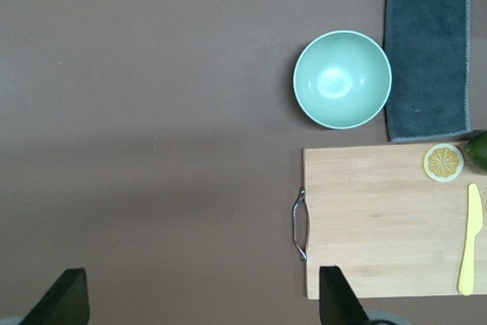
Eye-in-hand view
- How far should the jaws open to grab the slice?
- 59 mm
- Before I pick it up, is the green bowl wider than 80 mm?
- yes
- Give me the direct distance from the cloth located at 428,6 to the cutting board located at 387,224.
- 327 mm
